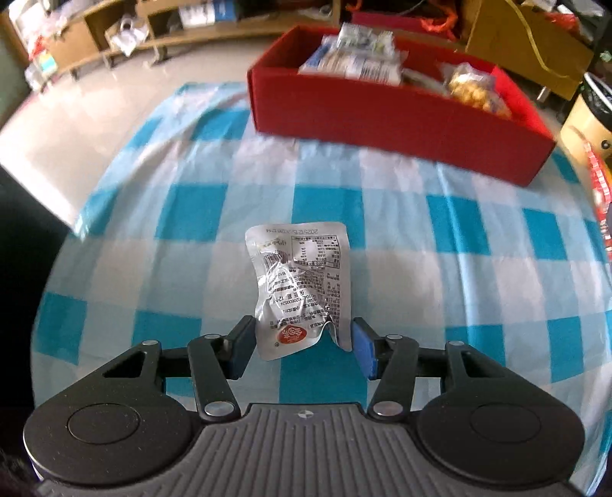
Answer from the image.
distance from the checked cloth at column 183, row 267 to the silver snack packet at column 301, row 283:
10.1 centimeters
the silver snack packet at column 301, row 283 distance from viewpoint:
15.2 centimeters
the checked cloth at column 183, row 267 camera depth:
20.0 centimeters
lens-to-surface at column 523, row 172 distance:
21.3 centimeters
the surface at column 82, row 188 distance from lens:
60.3 centimeters
